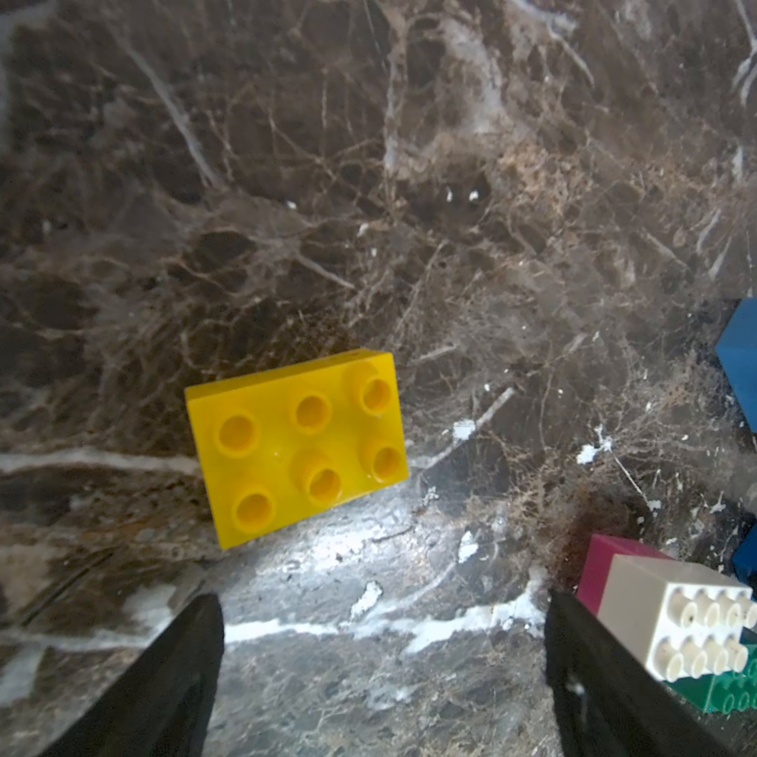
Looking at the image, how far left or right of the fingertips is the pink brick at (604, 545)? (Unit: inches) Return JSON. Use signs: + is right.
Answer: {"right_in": 3}
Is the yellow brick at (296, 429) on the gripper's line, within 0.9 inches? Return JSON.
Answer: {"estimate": false}
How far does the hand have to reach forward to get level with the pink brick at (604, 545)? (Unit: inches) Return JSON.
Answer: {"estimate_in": 2}
